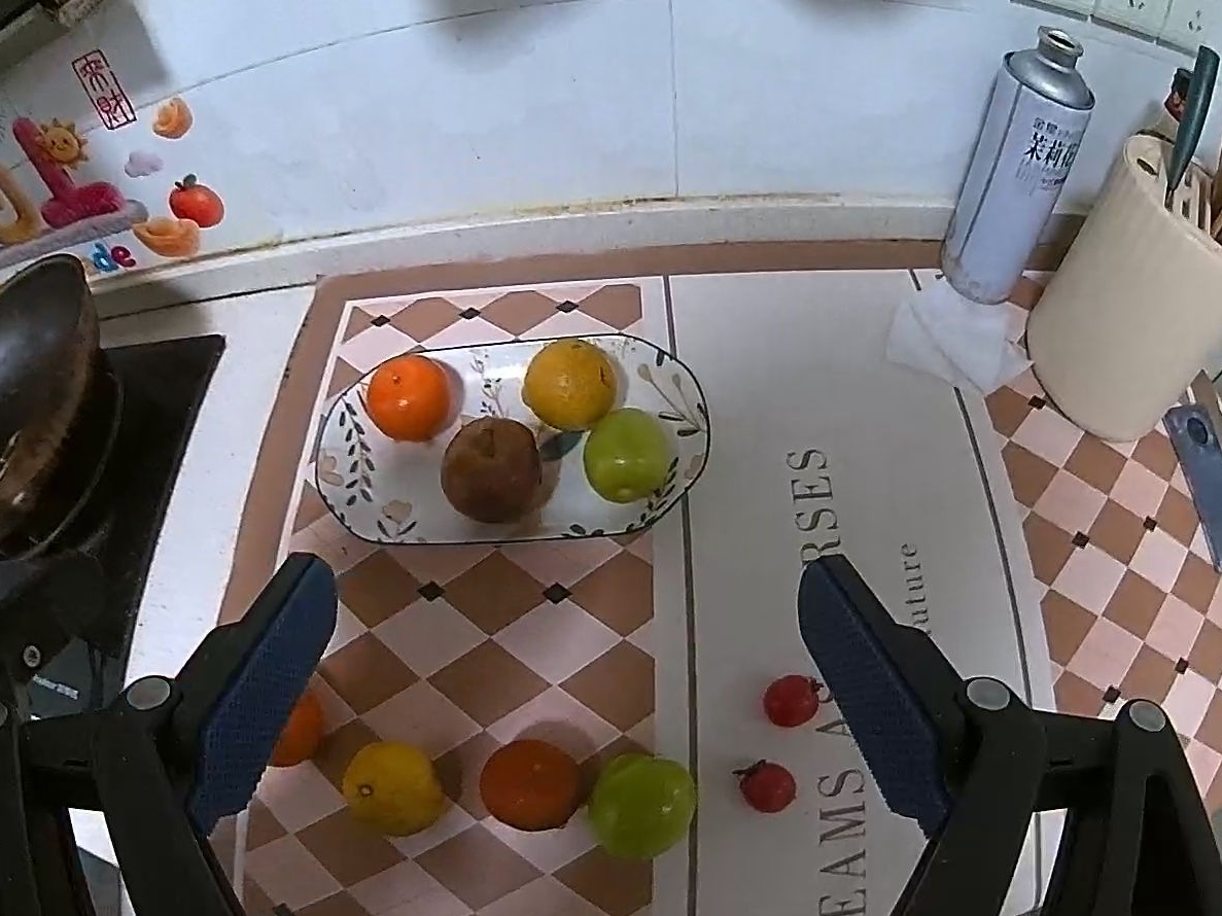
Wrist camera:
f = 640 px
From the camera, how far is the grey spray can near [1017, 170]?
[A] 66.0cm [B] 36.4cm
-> [B]
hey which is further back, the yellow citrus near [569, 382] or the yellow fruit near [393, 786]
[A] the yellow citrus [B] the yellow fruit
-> [A]
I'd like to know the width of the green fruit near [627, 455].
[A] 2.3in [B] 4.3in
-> [A]
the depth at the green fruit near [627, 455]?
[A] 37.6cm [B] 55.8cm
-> [A]
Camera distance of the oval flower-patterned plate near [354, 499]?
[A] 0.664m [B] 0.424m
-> [B]
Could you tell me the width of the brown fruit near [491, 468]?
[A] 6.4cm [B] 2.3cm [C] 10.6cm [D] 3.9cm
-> [A]
